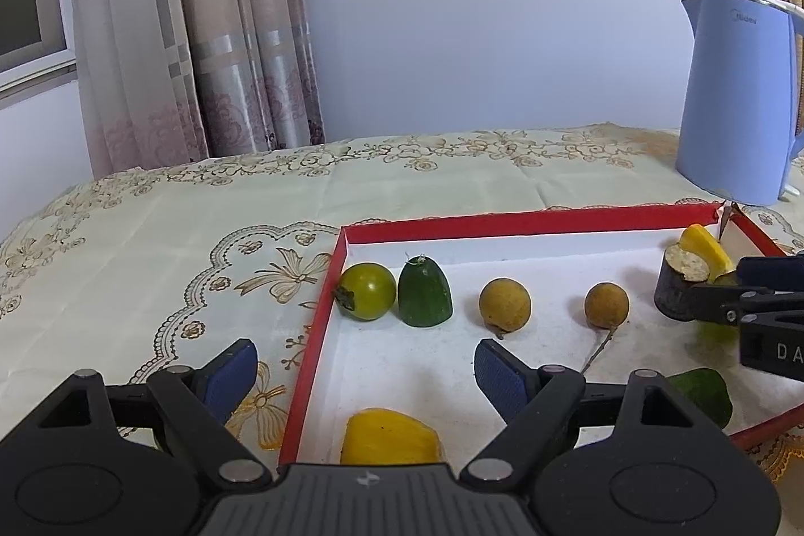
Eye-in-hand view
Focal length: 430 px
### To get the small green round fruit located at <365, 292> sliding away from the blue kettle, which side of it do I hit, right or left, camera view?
right

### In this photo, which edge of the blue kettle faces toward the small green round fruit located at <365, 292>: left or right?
left

